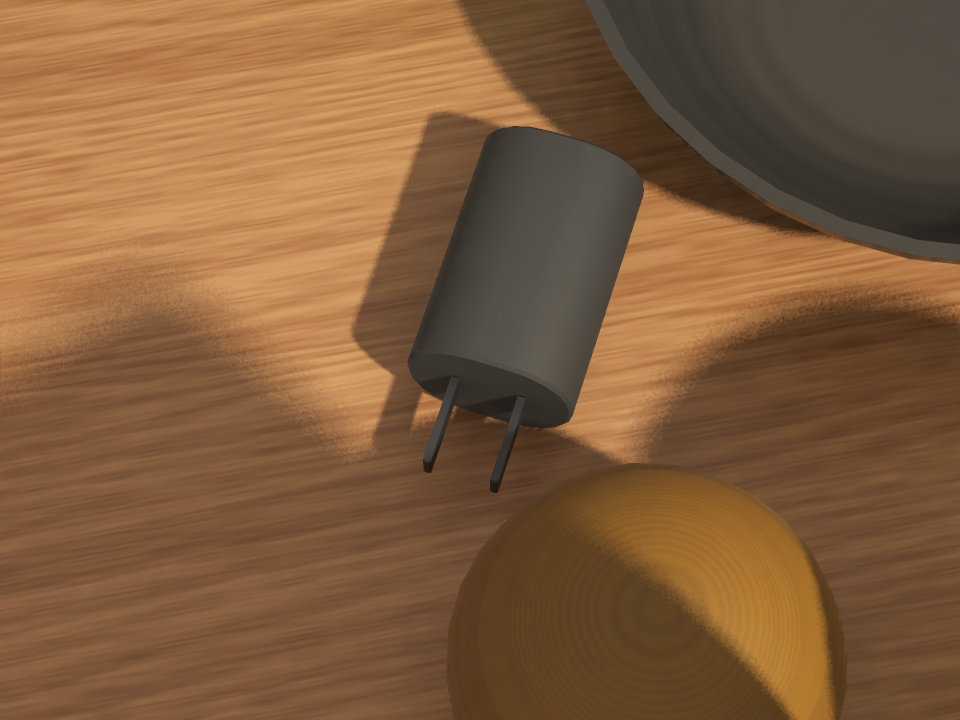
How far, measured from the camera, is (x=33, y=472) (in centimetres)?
44.6

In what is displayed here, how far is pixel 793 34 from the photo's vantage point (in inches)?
18.75

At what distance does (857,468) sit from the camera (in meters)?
0.45

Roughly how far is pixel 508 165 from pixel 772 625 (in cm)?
11.1

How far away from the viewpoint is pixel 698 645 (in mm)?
366

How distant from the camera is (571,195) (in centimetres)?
43.7

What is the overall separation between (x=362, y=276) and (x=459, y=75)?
0.05 meters

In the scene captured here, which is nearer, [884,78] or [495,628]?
[495,628]

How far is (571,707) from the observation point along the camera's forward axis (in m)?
0.37

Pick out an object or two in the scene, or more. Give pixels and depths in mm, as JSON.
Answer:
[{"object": "charger", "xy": [525, 283], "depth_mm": 430}]

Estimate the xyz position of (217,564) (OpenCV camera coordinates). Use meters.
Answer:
(-0.048, 0.038, 0.439)

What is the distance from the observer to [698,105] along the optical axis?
452mm

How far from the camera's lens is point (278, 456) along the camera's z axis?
447 mm

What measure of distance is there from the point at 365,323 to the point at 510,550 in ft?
0.28

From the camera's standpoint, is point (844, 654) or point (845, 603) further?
point (845, 603)

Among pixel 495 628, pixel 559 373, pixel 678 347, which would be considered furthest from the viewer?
pixel 678 347

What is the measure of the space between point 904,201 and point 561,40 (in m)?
0.08

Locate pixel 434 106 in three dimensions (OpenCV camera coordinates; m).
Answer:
(-0.009, -0.050, 0.474)
